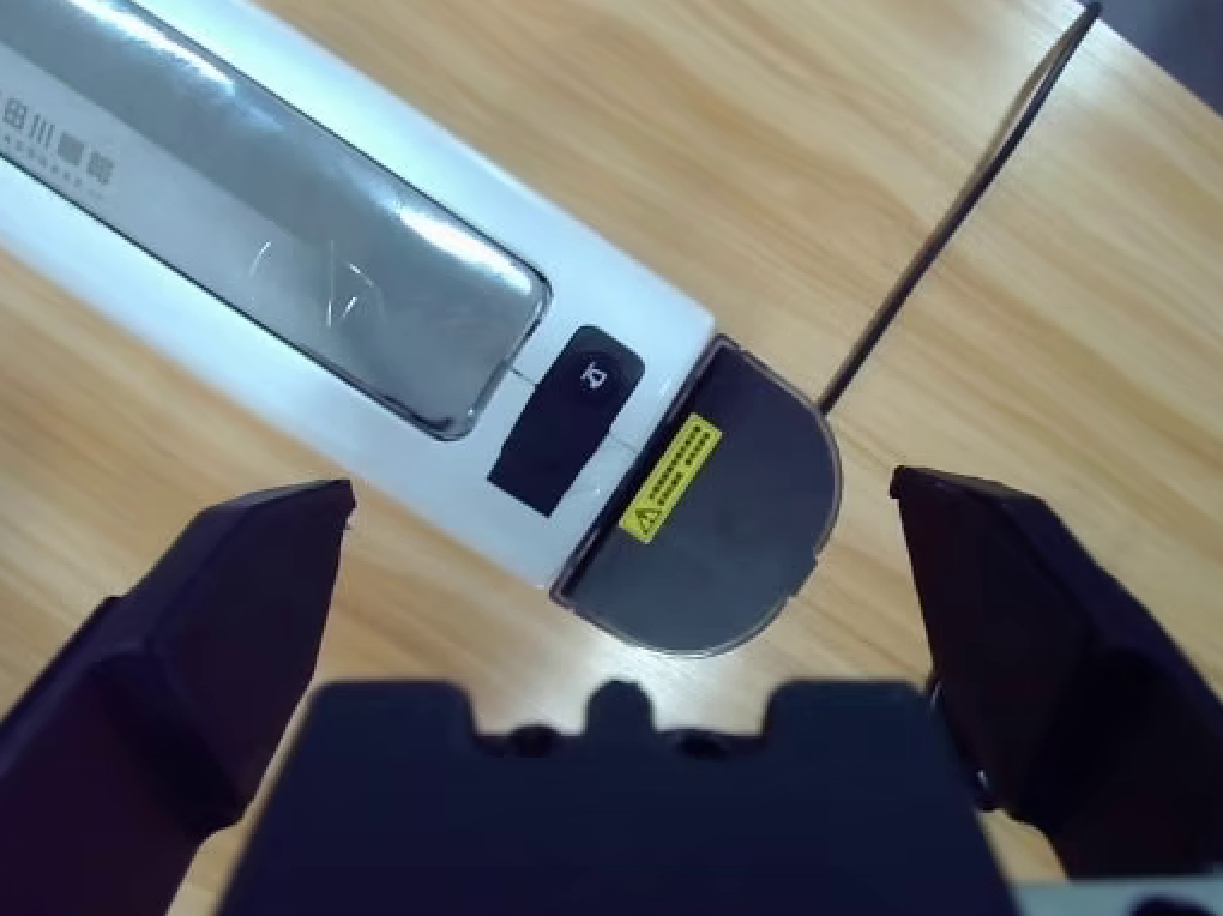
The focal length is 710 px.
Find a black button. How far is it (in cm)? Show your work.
Location: (591, 380)
Edges: (516, 498), (614, 341)
Apparent span = √((614 - 516)² + (498 - 341)²) = 185 px
Actual span ≈ 4.7 cm
Depth = focal length · actual span / apparent span = 710 · 4.7 / 185 = 18.0 cm
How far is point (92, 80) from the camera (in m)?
0.169
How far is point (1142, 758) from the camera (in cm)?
7.1
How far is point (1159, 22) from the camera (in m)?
1.136
